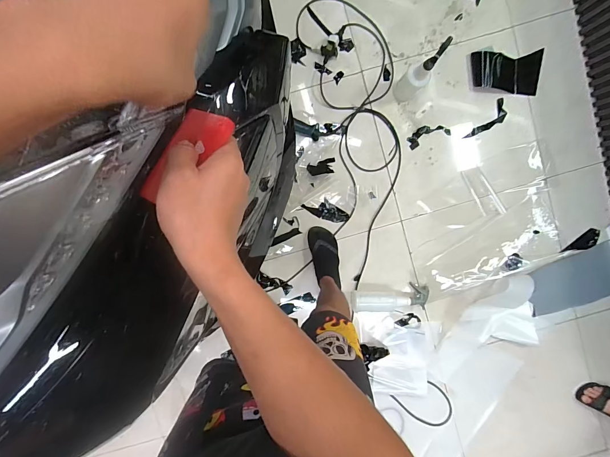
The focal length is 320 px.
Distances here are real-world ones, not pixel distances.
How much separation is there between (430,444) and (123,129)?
1.571 m

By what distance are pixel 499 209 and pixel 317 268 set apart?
0.737 metres

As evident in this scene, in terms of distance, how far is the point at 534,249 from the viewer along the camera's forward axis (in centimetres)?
130.3

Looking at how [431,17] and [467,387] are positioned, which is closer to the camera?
[431,17]

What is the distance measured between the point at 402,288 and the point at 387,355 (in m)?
0.291

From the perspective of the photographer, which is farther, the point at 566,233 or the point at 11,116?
the point at 566,233

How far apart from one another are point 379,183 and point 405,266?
13.79 inches

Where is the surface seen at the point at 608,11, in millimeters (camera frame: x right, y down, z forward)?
(1034, -739, 1087)

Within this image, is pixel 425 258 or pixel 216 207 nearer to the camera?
pixel 216 207

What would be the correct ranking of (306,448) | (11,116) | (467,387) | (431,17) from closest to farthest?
1. (11,116)
2. (306,448)
3. (431,17)
4. (467,387)

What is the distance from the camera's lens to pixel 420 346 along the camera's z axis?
1.296m

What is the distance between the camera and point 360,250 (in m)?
1.283

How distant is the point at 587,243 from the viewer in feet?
4.258

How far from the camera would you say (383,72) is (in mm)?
1214

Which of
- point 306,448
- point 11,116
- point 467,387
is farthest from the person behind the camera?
point 467,387

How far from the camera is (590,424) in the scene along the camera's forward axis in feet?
4.309

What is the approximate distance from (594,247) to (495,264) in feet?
1.348

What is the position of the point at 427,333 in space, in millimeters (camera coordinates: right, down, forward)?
(494, 423, 1289)

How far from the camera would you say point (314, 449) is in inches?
9.28

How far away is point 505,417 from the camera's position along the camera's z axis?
54.33 inches

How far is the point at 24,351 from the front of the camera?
0.991ft

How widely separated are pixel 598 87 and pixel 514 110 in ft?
0.872

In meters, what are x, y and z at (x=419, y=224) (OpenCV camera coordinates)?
(0.456, -0.018, 1.272)
